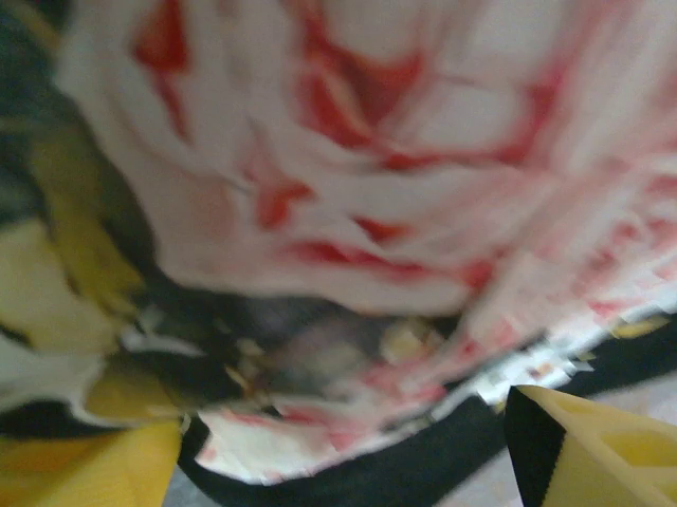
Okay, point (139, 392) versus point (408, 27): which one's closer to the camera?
Point (408, 27)
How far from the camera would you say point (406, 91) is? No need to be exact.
~2 inches
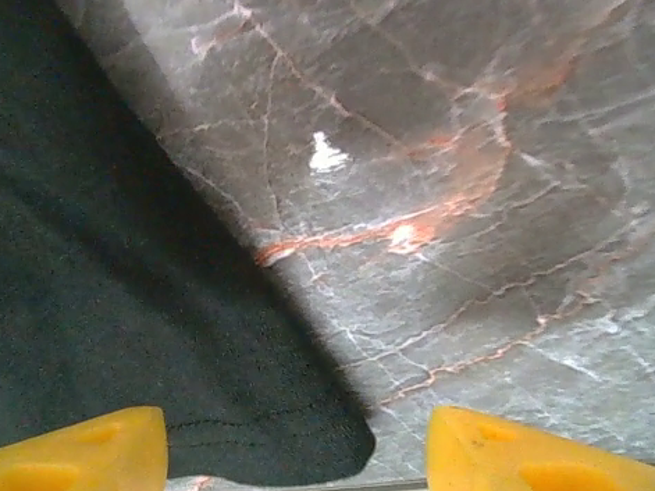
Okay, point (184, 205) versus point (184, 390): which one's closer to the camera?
Point (184, 205)
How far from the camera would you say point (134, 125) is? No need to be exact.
~4 inches
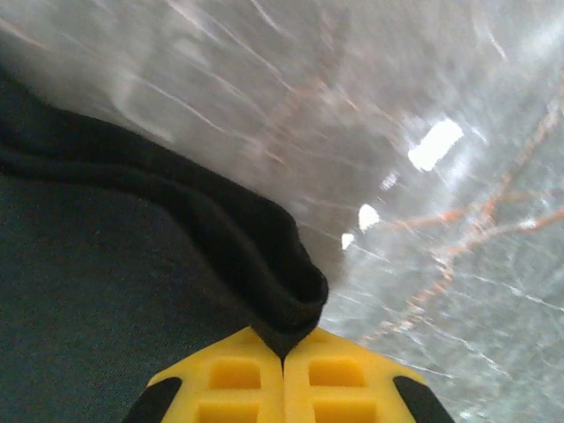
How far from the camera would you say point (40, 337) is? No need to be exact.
~4 inches
